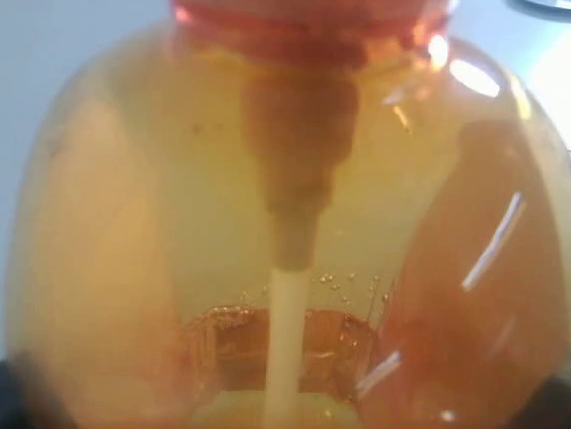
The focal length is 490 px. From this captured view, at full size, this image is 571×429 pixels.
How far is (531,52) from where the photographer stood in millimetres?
852

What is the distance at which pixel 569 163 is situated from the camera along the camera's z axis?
2.040 ft

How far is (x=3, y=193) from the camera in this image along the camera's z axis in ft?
1.586

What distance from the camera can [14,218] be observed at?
18.76 inches

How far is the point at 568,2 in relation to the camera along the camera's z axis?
100.9 centimetres

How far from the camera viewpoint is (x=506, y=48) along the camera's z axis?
2.835 feet

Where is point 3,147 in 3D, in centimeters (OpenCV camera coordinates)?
(-29.2, -7.0, 51.0)

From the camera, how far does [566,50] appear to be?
86.1 cm

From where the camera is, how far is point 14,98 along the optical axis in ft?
1.784

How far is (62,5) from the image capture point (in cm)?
61.7
